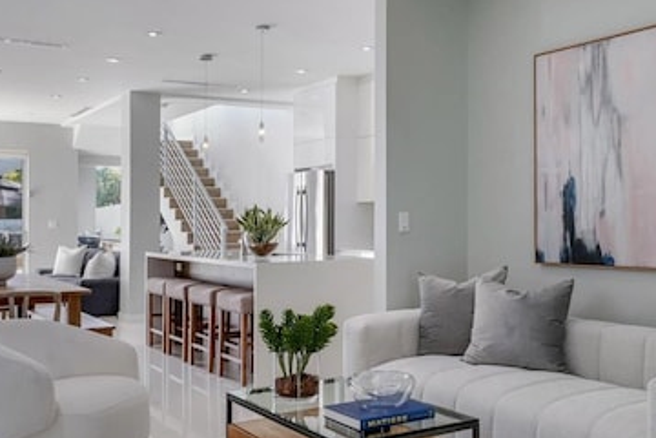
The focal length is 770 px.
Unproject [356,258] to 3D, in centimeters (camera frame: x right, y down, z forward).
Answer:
(23, 31, 611)

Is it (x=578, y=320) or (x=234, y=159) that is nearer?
(x=578, y=320)

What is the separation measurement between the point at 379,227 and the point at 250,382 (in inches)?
71.1

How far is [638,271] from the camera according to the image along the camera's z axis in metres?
4.12

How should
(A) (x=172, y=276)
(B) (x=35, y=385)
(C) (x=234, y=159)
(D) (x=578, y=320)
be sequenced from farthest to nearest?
1. (C) (x=234, y=159)
2. (A) (x=172, y=276)
3. (D) (x=578, y=320)
4. (B) (x=35, y=385)

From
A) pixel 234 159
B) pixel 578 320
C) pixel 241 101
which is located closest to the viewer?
pixel 578 320

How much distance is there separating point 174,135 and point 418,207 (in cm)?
790

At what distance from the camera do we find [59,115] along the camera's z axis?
11837 mm

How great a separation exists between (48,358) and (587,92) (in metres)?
3.30

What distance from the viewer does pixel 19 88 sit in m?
9.40

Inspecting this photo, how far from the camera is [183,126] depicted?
13.5 meters

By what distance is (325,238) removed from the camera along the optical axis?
28.5ft

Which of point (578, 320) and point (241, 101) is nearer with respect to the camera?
point (578, 320)

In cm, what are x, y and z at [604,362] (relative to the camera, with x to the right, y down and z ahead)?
(140, 72, 385)

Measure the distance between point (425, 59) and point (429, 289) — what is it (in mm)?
1565

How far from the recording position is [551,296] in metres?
3.96

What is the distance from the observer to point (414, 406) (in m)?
3.01

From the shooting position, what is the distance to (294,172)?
9.40 metres

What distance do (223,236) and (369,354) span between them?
6209 millimetres

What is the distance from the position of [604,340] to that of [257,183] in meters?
8.27

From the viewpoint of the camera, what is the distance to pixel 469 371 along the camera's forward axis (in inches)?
152

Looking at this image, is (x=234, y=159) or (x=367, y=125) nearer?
(x=367, y=125)

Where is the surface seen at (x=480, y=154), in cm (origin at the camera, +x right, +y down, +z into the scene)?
(102, -43, 513)
